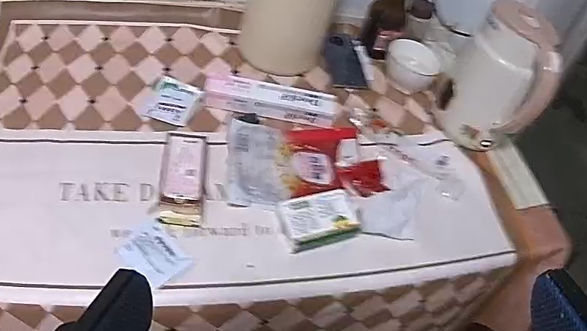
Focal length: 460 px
1. To push the checked cloth at (55, 57) off the farther of the photo's left and right edges, which side of it do I poke, left or right?
Left.
2. Pushing the small white sachet at (153, 252) from its right side in the image, would it travel toward the middle or the edge of the photo?
The edge.
